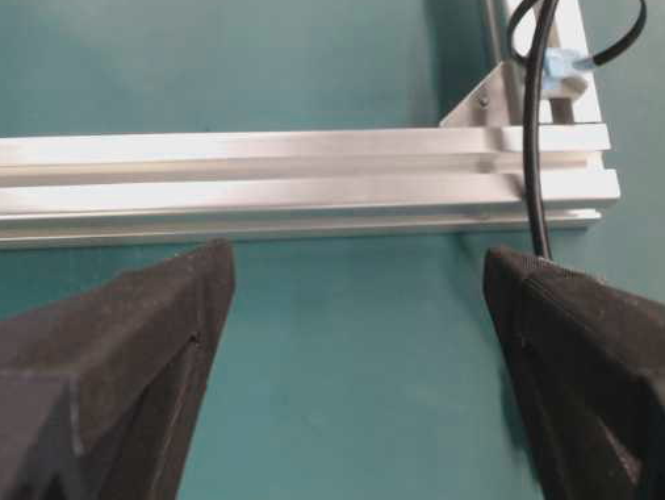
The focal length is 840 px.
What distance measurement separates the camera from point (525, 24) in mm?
314

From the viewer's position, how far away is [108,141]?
0.942 ft

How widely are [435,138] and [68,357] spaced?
21.7 cm

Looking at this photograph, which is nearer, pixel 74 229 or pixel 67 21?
pixel 74 229

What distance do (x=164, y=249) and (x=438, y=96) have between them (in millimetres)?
125

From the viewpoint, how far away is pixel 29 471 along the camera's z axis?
8.5cm

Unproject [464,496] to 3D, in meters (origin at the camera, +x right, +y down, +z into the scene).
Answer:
(0.045, 0.083, 0.284)

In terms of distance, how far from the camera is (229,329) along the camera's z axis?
11.74 inches

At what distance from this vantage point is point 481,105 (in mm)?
309

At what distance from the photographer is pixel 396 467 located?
286mm

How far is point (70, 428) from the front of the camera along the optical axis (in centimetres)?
9.3

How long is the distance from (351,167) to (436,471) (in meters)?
0.11

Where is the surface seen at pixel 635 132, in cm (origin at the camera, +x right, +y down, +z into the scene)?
(12.3, -4.8, 33.8)

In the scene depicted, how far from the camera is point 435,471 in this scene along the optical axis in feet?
0.94

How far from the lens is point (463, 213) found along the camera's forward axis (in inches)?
11.81

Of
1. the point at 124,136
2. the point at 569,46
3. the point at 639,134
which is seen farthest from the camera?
the point at 639,134

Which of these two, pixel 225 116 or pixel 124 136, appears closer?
pixel 124 136

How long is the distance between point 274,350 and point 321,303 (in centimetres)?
2.4

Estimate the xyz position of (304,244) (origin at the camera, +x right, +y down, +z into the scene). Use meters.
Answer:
(-0.010, -0.002, 0.311)

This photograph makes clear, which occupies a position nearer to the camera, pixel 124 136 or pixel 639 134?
pixel 124 136

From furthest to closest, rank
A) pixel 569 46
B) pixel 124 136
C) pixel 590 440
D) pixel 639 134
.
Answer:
1. pixel 639 134
2. pixel 569 46
3. pixel 124 136
4. pixel 590 440

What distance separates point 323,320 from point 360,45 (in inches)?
4.62

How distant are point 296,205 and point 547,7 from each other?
0.11 m
